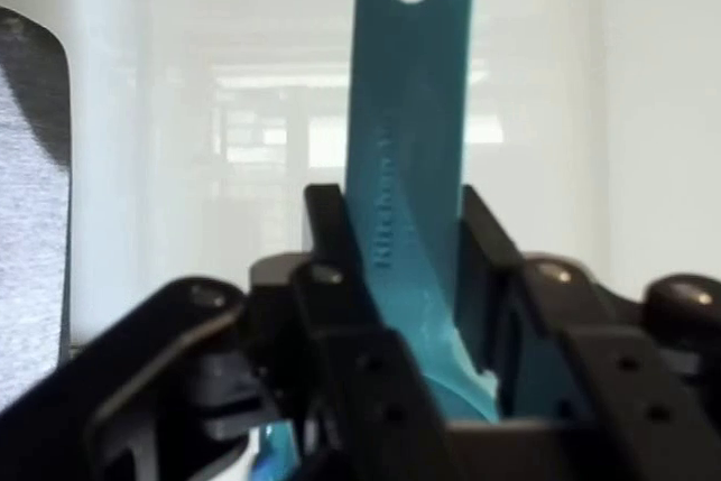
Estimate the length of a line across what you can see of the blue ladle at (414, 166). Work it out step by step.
Physical span ~ 2.2 cm
Edges: (347, 169), (461, 164)
Span in the image = sqrt((461 - 347)**2 + (169 - 164)**2) = 114 px
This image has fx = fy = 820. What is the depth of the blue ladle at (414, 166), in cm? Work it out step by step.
Depth = focal length * physical span / span in the image = 820 * 2.2 / 114 = 15.8 cm
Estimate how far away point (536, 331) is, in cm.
11.2
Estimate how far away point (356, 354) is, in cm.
10.0
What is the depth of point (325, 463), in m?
0.089
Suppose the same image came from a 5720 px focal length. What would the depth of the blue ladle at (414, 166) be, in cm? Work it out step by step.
Depth = focal length * physical span / span in the image = 5720 * 2.2 / 114 = 110.4 cm
